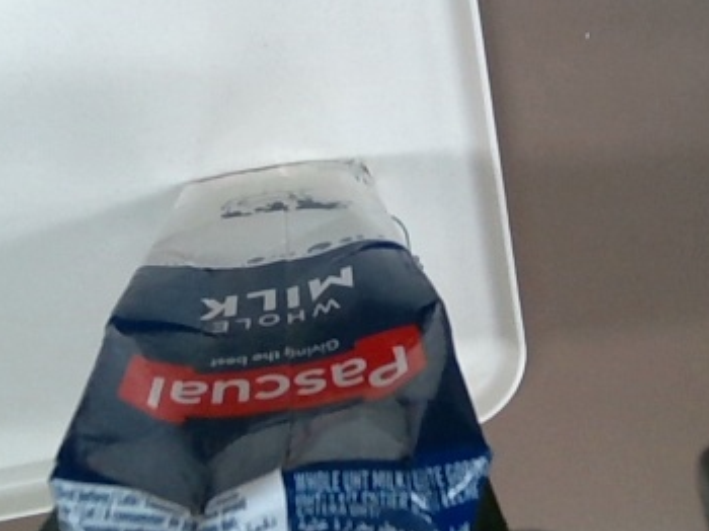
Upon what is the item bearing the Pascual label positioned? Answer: The item bearing the Pascual label is positioned on a white tray.
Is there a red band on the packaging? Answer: Yes, there is.
Which is closer to the camera if you compare the spot at (x=264, y=359) and the spot at (x=179, y=296)? Answer: the spot at (x=264, y=359)
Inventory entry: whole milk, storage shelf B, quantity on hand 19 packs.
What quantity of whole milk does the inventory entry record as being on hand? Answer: The inventory entry records 19 packs of whole milk on hand.
quick check: the spot at (x=304, y=225) or the spot at (x=505, y=5) closer to cam? Answer: the spot at (x=304, y=225)
Please identify which of the milk seen at (x=274, y=406) and the spot at (x=442, y=92) is nearest the camera. Answer: the milk seen at (x=274, y=406)
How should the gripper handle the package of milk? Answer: The gripper should hold the package by its sides with moderate force, so that it is neither crushed nor dropped.
